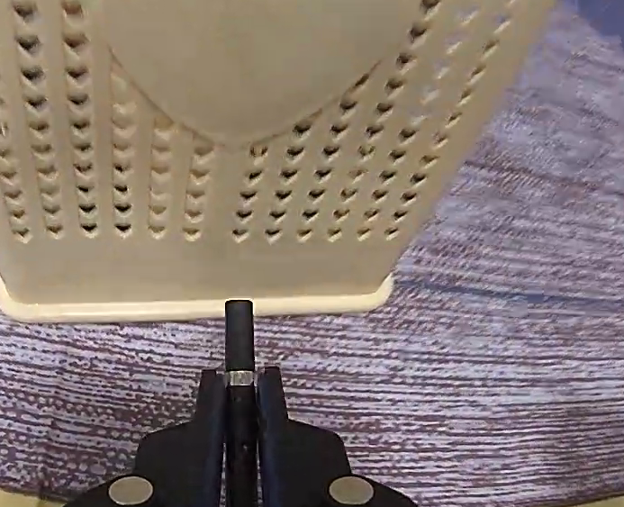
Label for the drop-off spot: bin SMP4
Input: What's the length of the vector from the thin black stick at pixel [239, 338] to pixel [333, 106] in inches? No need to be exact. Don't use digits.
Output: Two inches
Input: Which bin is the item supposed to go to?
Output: bin SMP4
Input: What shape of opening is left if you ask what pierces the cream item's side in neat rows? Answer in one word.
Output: holes
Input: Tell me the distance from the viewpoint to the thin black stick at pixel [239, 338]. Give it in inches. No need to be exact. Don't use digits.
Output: Five inches
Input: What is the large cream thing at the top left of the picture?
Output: a plastic basket
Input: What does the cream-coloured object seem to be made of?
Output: plastic
